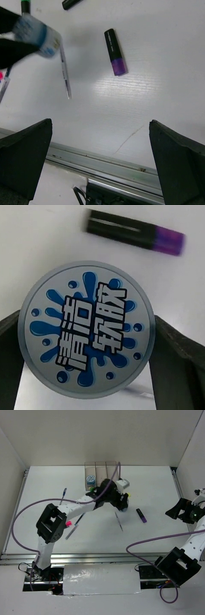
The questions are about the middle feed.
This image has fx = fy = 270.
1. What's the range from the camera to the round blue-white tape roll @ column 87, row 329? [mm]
110mm
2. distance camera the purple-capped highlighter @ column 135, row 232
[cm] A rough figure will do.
27cm
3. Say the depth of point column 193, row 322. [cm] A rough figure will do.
29cm
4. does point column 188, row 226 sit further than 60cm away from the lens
no
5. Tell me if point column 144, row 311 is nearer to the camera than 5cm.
no
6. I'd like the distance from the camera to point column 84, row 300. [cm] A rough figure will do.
11cm
